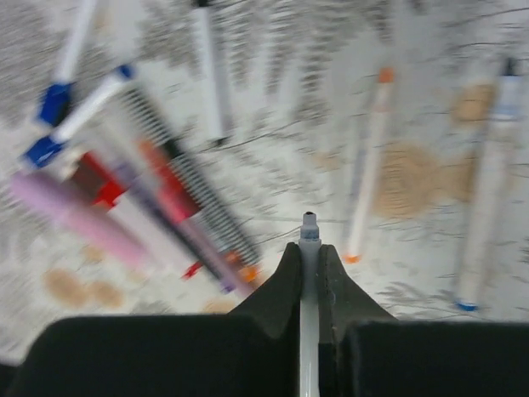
The width of the white pen at (497, 146) is 15 millimeters.
The object referred to as the white pen at (497, 146) is roughly 140 millimeters long.
Measured in 3D, the distance from the blue cap at (42, 152) to the white pen at (497, 146) is 271 millimeters.
The blue cap at (42, 152) lies at roughly 235 millimeters from the camera.
